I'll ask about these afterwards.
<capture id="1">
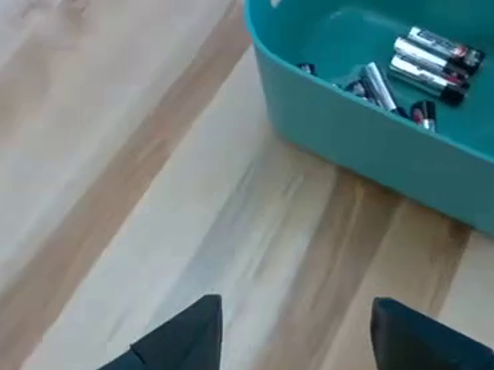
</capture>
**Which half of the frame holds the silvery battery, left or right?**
right

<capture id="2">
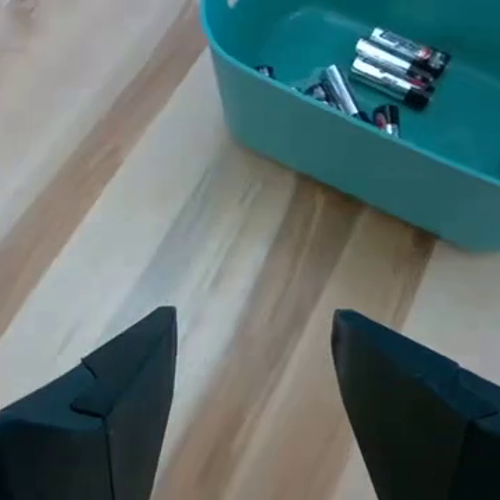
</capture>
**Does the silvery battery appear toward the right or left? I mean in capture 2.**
right

